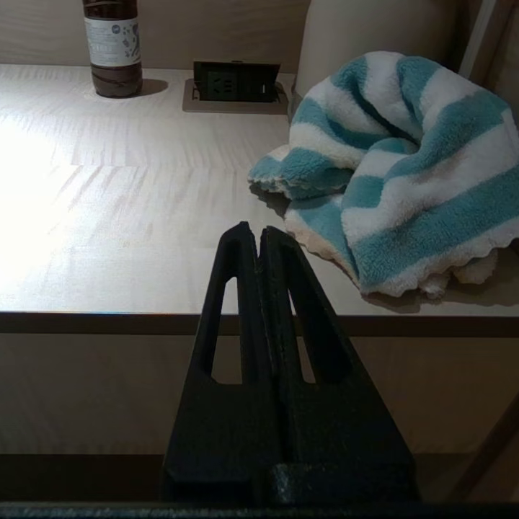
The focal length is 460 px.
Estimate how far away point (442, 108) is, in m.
0.296
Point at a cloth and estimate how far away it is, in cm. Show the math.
Position in the image: (400, 174)
Endpoints: (339, 265), (480, 88)
Apparent size = √((480 - 339)² + (265 - 88)²) = 226 px
True size ≈ 14.9 cm
Depth = focal length · true size / apparent size = 460 · 14.9 / 226 = 30.3 cm
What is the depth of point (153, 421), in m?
0.358
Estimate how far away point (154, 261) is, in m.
0.331
